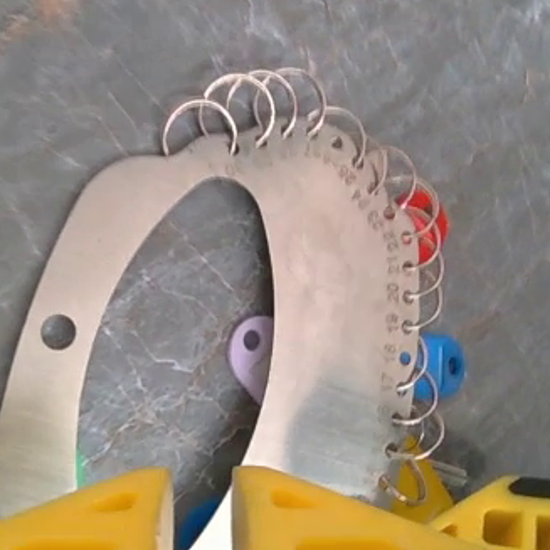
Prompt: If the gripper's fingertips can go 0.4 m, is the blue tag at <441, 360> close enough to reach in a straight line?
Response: yes

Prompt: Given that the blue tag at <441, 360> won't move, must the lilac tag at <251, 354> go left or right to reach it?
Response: right

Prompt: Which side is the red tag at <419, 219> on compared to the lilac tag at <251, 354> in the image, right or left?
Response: right

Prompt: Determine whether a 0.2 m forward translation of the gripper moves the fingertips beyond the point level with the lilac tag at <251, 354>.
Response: yes

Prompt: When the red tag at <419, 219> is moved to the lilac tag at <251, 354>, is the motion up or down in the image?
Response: down

